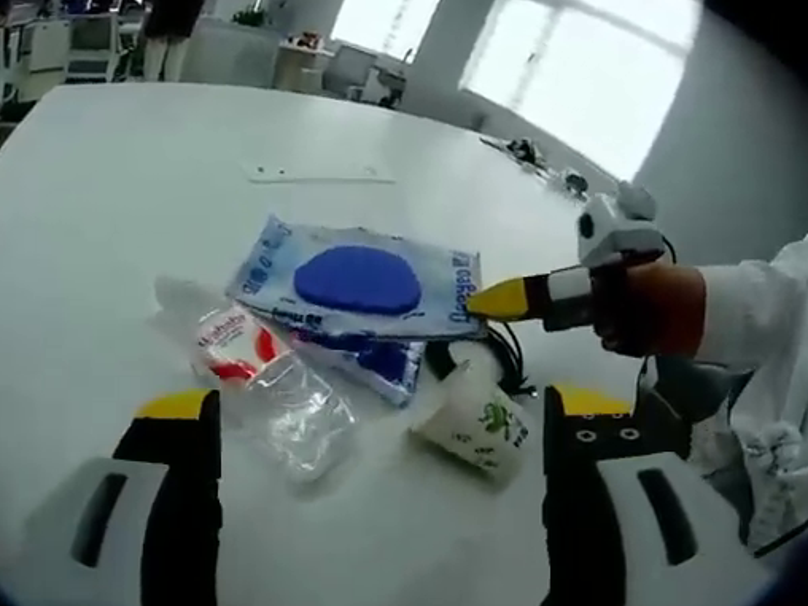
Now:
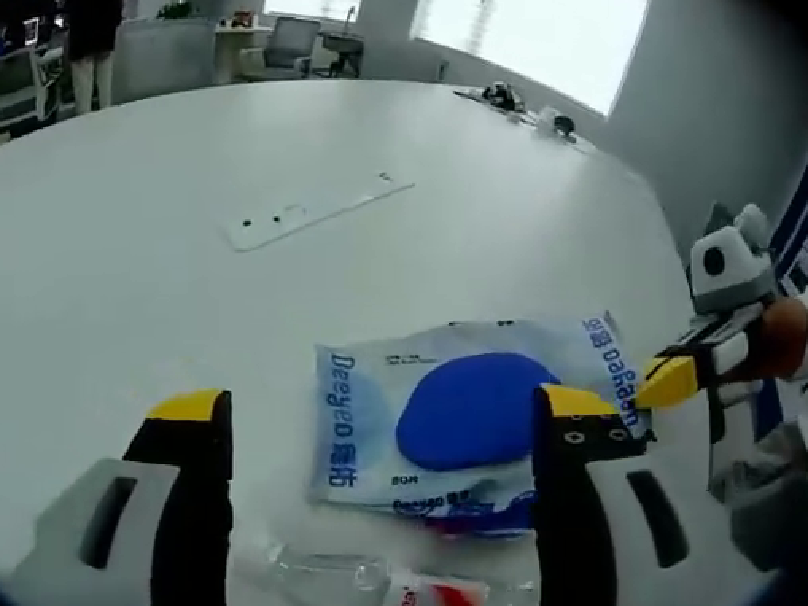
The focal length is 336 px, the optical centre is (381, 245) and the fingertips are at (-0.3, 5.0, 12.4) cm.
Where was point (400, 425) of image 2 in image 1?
[299, 270]
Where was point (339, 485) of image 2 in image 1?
[247, 292]
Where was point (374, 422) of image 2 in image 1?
[287, 265]
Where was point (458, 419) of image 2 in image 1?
[336, 275]
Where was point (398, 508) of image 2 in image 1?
[274, 314]
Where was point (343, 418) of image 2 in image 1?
[268, 256]
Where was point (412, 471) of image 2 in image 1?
[295, 297]
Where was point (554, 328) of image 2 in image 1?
[428, 248]
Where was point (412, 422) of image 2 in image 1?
[307, 270]
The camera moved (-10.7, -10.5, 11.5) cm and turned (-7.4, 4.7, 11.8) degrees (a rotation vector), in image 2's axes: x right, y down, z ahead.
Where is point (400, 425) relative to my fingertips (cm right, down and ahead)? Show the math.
Same point in image 1: (299, 270)
Lens distortion: too large to triangulate
Depth ≈ 17.9 cm
Right of the camera ≈ 1.1 cm
Down from the camera ≈ 10.7 cm
Offset = (right, down, depth) - fingertips = (1.1, 10.7, 17.9) - (-0.3, 5.0, 12.4) = (1.4, 5.7, 5.5) cm
Would the fingertips close on that exact spot? no
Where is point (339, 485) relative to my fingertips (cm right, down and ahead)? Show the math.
Same point in image 1: (247, 292)
Lens distortion: too large to triangulate
Depth ≈ 15.2 cm
Right of the camera ≈ -2.4 cm
Down from the camera ≈ 13.5 cm
Offset = (right, down, depth) - fingertips = (-2.4, 13.5, 15.2) - (-0.3, 5.0, 12.4) = (-2.1, 8.5, 2.8) cm
Would the fingertips close on that exact spot? no
